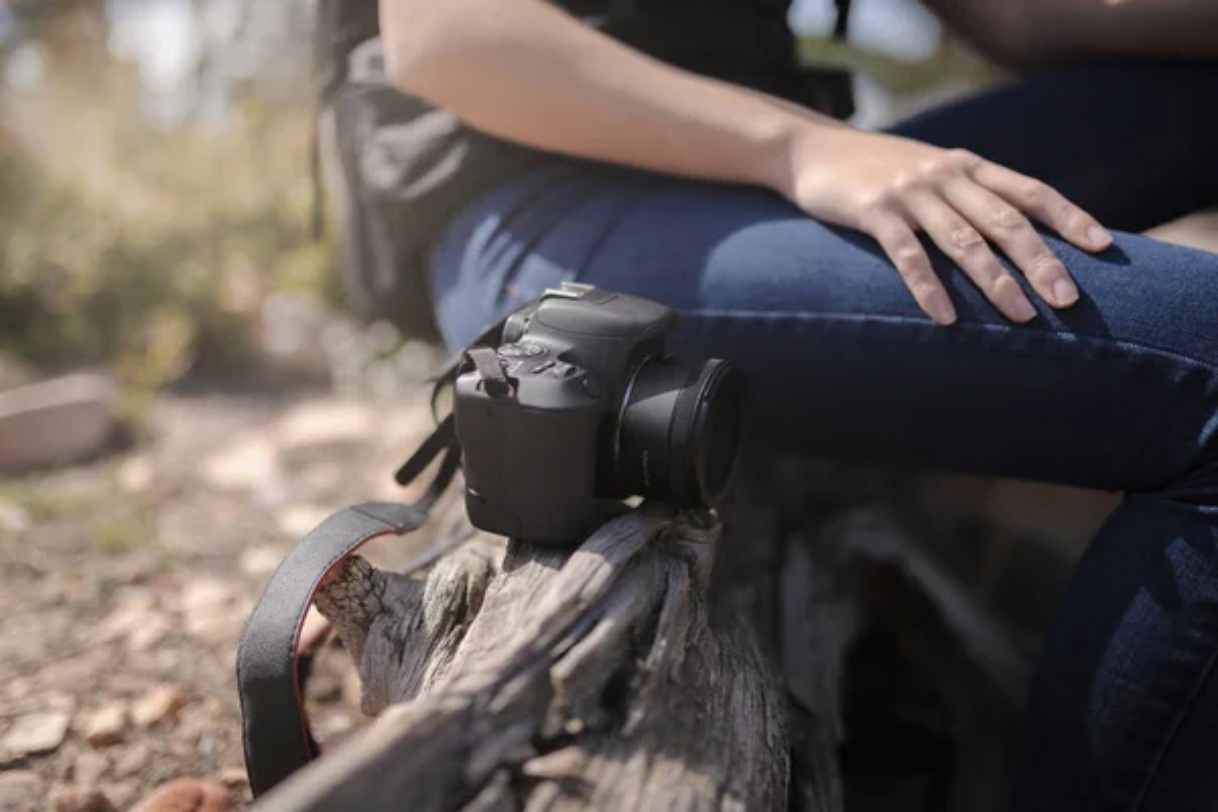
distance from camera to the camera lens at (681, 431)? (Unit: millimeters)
I'd estimate 614 millimetres.
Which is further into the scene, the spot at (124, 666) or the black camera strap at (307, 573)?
My answer is the spot at (124, 666).
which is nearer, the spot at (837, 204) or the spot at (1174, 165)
Closer: the spot at (837, 204)
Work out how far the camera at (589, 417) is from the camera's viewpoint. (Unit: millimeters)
It's roughly 607 millimetres from the lens.
